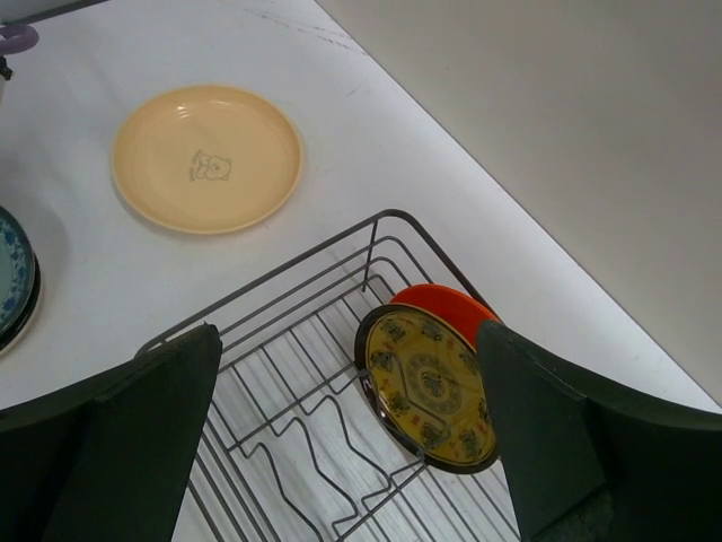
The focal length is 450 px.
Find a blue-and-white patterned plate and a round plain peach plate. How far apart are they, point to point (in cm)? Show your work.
Blue-and-white patterned plate: at (16, 251), depth ≈ 40.3 cm
Round plain peach plate: at (209, 157), depth ≈ 50.3 cm
Offset in the image plane ≈ 18.1 cm
Depth offset = 50.3 - 40.3 = 10.0 cm
Distance = sqrt(offset in the image plane^2 + depth offset^2) = sqrt(18.1^2 + 10.0^2) = 20.7 cm
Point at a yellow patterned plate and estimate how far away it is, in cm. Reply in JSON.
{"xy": [422, 384], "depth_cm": 37.5}
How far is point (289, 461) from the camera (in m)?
0.391
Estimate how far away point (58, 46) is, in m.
0.537
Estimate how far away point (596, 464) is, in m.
0.072
